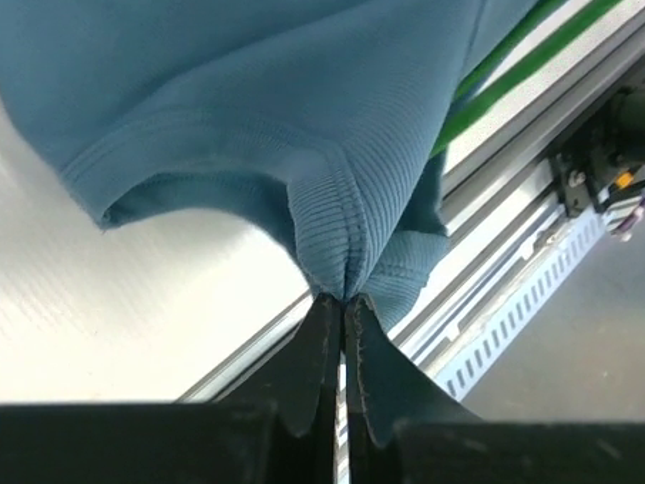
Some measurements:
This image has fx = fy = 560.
i need the depth for the spot at 474,325
A) 15.7 in
B) 23.6 in
Answer: A)
Report the depth value at the spot at 252,36.
A) 17.1 in
B) 8.4 in
Answer: B)
what depth is the spot at 161,90 at
A) 15.1 in
B) 8.0 in
Answer: B)
Length of the straight line joining the spot at 614,315 and the spot at 150,375?
A) 9.2 in
B) 2.3 in
C) 18.2 in
D) 4.6 in
Answer: C)
Camera-to-spot at 614,315 range?
A) 9.9 in
B) 21.1 in
Answer: B)
Compare the depth of the spot at 44,396 and the spot at 244,349. Which is farther?
A) the spot at 244,349
B) the spot at 44,396
Answer: A)
Now find how far the spot at 474,325 is from the spot at 252,36.
A) 4.8 in
B) 10.6 in
C) 2.2 in
Answer: B)
Report the depth value at the spot at 150,375.
A) 10.1 in
B) 7.2 in
Answer: A)
